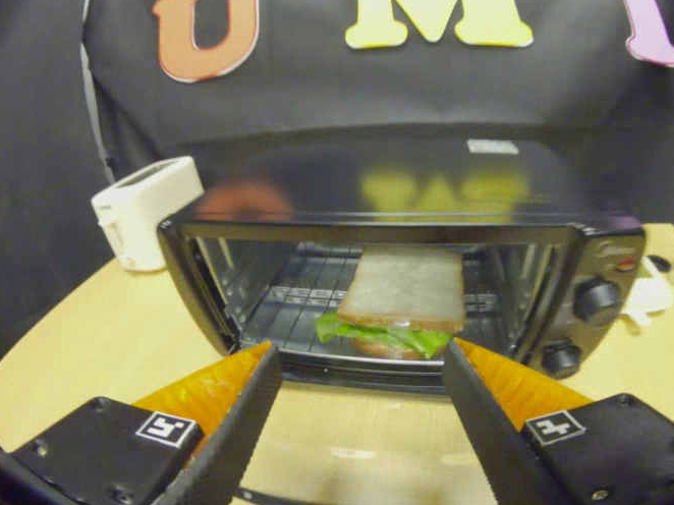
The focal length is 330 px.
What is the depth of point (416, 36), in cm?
48.1
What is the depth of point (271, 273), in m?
0.355
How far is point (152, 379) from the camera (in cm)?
28.2
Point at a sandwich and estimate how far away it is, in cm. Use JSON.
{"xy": [398, 315], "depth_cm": 27.8}
